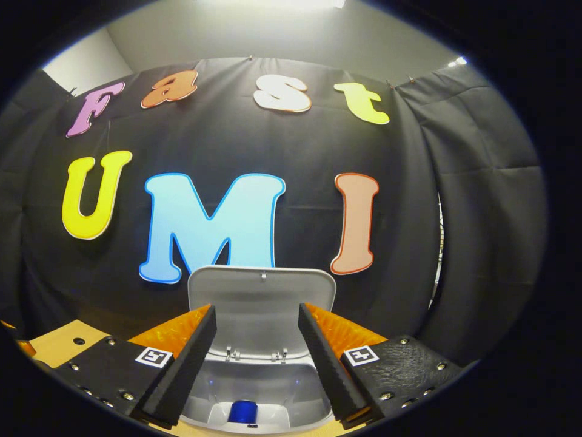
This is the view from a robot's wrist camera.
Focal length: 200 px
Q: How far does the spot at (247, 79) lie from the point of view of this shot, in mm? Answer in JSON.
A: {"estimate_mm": 477}
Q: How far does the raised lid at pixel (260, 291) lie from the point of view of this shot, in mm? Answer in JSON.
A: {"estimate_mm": 226}
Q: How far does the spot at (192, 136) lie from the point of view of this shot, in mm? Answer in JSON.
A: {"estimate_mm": 414}
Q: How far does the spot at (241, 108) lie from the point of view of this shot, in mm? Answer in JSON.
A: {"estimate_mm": 456}
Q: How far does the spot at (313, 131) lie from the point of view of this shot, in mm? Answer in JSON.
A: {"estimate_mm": 488}
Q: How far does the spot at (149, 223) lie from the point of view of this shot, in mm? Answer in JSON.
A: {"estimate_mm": 368}
